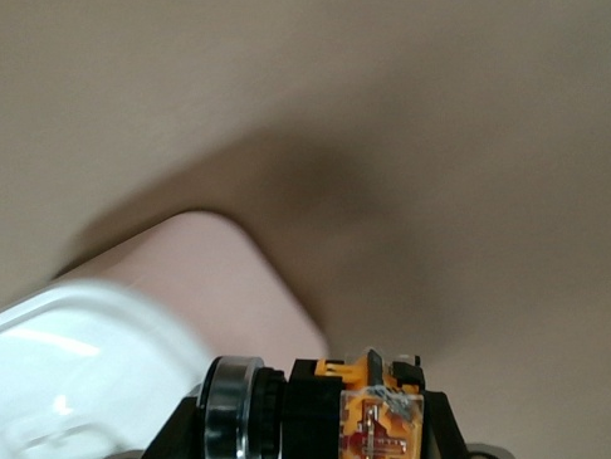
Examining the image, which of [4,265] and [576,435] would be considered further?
[4,265]

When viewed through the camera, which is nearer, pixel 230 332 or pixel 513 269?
pixel 230 332

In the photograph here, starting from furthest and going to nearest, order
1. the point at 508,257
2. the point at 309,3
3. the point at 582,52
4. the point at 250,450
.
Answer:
the point at 508,257
the point at 309,3
the point at 582,52
the point at 250,450

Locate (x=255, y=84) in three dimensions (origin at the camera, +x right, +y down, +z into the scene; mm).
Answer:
(-33, -99, 338)

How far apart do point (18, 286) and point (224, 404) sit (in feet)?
1.55

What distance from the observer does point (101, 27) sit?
349 mm

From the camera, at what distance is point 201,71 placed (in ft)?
1.13

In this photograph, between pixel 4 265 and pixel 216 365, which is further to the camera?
pixel 4 265

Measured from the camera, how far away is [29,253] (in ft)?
1.62

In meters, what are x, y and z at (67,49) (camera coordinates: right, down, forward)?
(-0.172, -0.130, 0.366)

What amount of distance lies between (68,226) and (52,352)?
7.62 inches

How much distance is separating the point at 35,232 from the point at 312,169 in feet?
0.94

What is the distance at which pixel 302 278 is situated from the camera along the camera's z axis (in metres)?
0.41

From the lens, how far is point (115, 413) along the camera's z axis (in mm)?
310

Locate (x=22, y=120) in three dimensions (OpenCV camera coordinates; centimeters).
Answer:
(-22.8, -8.8, 41.0)

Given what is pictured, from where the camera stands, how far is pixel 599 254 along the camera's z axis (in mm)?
327

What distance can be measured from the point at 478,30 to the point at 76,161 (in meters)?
0.33

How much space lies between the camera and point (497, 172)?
0.32m

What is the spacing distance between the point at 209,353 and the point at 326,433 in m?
0.15

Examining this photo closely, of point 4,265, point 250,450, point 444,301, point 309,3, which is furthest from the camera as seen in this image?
point 4,265

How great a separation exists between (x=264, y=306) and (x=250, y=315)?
0.02 m

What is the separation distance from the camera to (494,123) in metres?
0.30

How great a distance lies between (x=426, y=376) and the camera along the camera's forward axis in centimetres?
43.2
